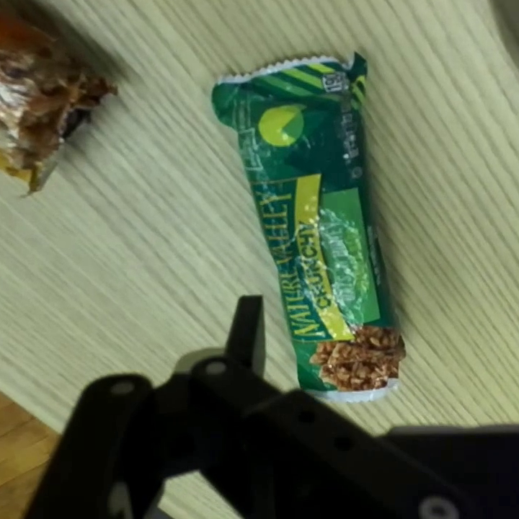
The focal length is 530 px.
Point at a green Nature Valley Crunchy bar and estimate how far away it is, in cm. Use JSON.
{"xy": [291, 105], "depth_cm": 17.1}
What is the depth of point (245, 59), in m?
0.177
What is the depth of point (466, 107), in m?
0.186
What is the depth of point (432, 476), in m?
0.076
